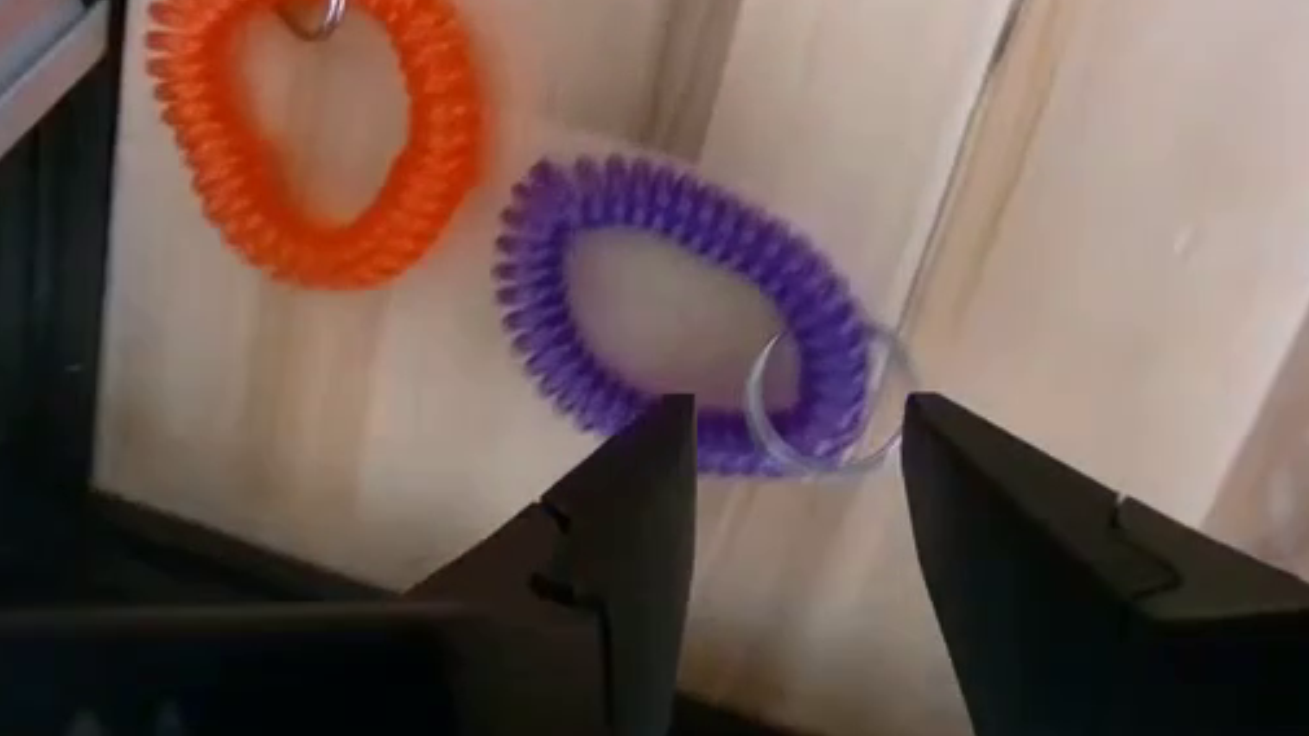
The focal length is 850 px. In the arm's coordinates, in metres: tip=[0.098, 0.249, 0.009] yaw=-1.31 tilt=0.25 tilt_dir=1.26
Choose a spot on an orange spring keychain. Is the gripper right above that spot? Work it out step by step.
Orange spring keychain: pixel (317, 112)
Where the gripper would land: (822, 390)
Gap right in the image ≈ -0.082 m
Gap up in the image ≈ 0.038 m
Image right, in the arm's axes = (cos(yaw), sin(yaw)) = (cos(-1.31), sin(-1.31)) = (0.258, -0.966)
Image up, in the arm's axes = (-sin(yaw), cos(yaw)) = (0.966, 0.258)
Move = gap right × image right + gap up × image up = -0.082 × (0.258, -0.966) + 0.038 × (0.966, 0.258) = (0.016, 0.089) m
New position = tip + move = (0.098, 0.249) + (0.016, 0.089) = (0.114, 0.338) m
Length of the move = √(0.016² + 0.089²) = 0.090 m
Lined up (within 0.02 m)? 0.090 ≥ 0.02, so no
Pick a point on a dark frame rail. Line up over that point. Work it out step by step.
Dark frame rail: pixel (45, 281)
Where the gripper would land: (822, 390)
Gap right in the image ≈ -0.137 m
Gap up in the image ≈ 0.010 m
Image right, in the arm's axes = (cos(yaw), sin(yaw)) = (cos(-1.31), sin(-1.31)) = (0.258, -0.966)
Image up, in the arm's axes = (-sin(yaw), cos(yaw)) = (0.966, 0.258)
Move = gap right × image right + gap up × image up = -0.137 × (0.258, -0.966) + 0.010 × (0.966, 0.258) = (-0.026, 0.135) m
New position = tip + move = (0.098, 0.249) + (-0.026, 0.135) = (0.072, 0.384) m
Length of the move = √((-0.026)² + 0.135²) = 0.137 m
Lined up before the move (within 0.02 m)? 0.137 ≥ 0.02, so no
